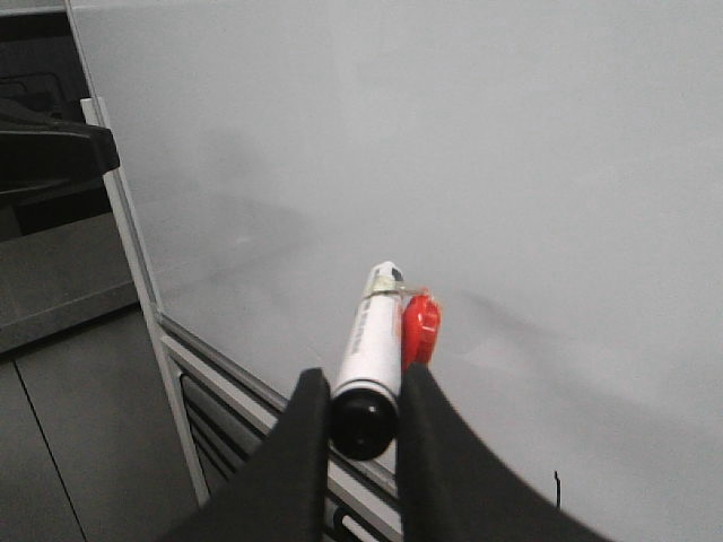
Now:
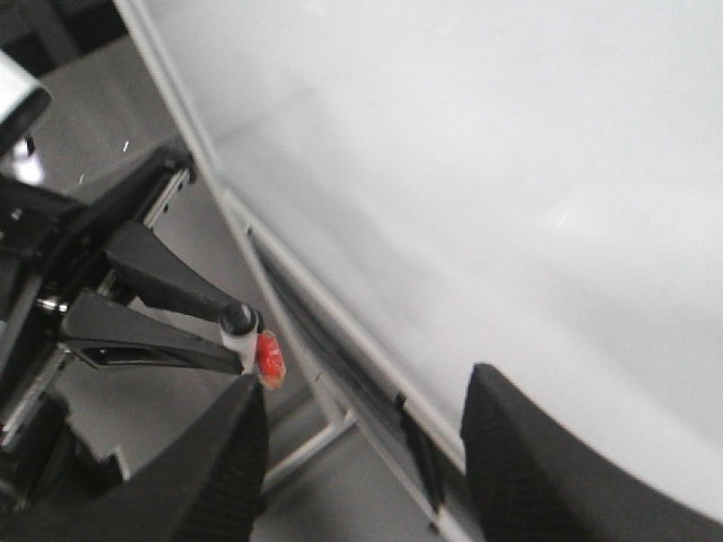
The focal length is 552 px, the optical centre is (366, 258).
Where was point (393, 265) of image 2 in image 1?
[341, 319]
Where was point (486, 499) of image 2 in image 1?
on the gripper
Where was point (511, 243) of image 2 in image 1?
[445, 234]
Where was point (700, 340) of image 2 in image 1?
[587, 250]
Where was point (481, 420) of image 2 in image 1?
on the gripper
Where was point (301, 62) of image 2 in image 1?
[273, 146]
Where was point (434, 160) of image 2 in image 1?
[383, 185]
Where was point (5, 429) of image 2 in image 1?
out of view
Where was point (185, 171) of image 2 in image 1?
moved
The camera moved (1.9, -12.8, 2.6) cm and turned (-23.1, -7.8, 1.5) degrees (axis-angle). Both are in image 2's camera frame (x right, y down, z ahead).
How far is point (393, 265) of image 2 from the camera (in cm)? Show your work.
In image 1: (341, 319)
Lens distortion: small
Without the rotation = (341, 319) rotated by (23.1, 7.8, -1.5) degrees = (416, 91)
Disparity in y = 91 - 265 = -174 px
Pixels from centre = 91 - 258 = -167 px
Depth = (focal length * move down - pixels from centre * move ahead) / disparity = (552 * (-12.8) - (-167) * 2.6) / (-174) = (-7065.6 - (-434.2)) / (-174) = -6631.4 / (-174) = 38.1 cm
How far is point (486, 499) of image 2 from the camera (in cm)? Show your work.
In image 1: it moves with the camera, so can't triangulate
Estimated depth ≈ 10.0 cm
